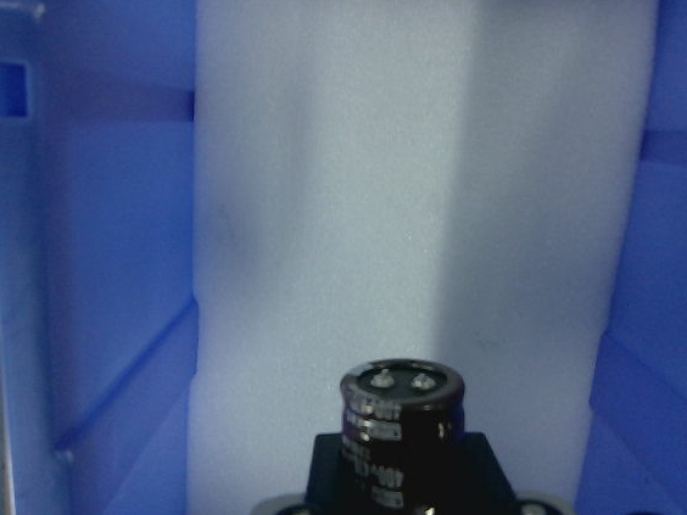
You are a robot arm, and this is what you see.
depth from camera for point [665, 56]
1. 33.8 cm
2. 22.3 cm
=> 2.
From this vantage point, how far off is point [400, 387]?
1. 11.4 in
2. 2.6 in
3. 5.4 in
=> 3.
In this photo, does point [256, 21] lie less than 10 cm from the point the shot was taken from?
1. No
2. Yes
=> 1.
